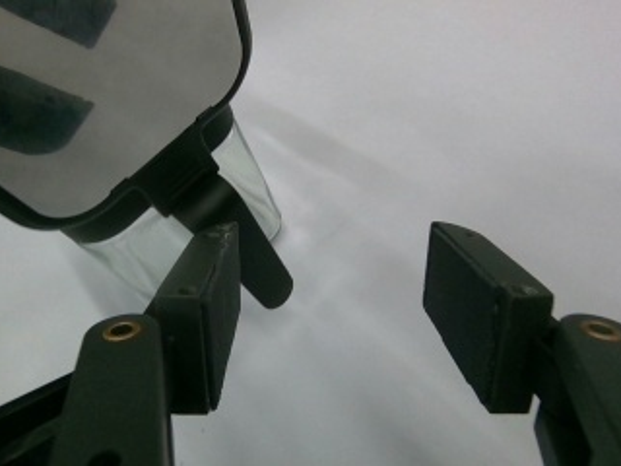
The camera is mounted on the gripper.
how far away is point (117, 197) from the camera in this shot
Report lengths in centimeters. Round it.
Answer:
11 cm
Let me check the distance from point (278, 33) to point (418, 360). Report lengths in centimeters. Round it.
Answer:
25 cm
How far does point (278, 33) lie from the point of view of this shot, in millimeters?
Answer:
303 mm
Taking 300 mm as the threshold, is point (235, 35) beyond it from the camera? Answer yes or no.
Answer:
No
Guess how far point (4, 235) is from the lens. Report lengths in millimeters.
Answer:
251 mm
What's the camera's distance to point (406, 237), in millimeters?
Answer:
186 mm
